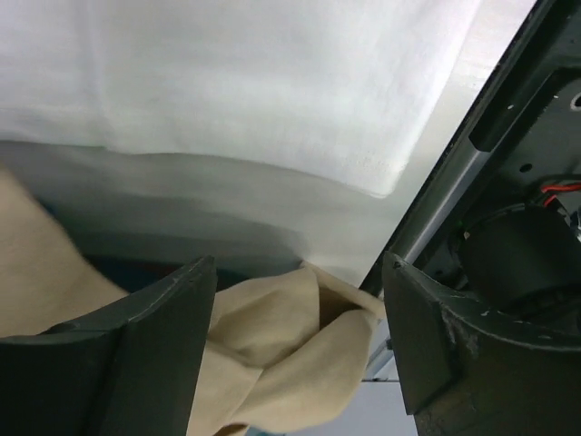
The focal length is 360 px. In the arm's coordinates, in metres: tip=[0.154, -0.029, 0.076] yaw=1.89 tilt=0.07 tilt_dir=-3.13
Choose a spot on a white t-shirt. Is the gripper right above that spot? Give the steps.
White t-shirt: pixel (255, 82)
Where the gripper would land: (295, 169)
Error right in the picture ≈ -0.017 m
Error up in the picture ≈ 0.051 m
Picture right, in the arm's axes = (cos(yaw), sin(yaw)) = (cos(1.89), sin(1.89)) = (-0.314, 0.949)
Picture up, in the arm's axes = (-sin(yaw), cos(yaw)) = (-0.949, -0.314)
Move = error right × picture right + error up × picture up = -0.017 × (-0.314, 0.949) + 0.051 × (-0.949, -0.314) = (-0.043, -0.032) m
New position = tip + move = (0.154, -0.029) + (-0.043, -0.032) = (0.111, -0.061) m
Distance to move = √((-0.043)² + (-0.032)²) = 0.054 m
Lined up (within 0.02 m)? 0.054 ≥ 0.02, so no
